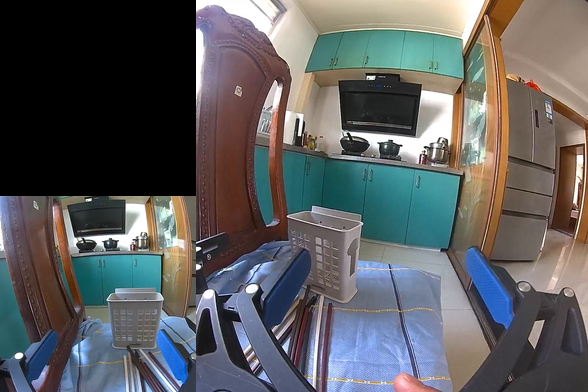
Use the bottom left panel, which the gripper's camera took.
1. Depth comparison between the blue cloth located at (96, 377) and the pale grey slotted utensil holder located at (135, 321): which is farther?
pale grey slotted utensil holder
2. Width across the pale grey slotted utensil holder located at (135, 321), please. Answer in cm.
13.2
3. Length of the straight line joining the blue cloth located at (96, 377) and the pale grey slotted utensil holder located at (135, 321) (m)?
0.168
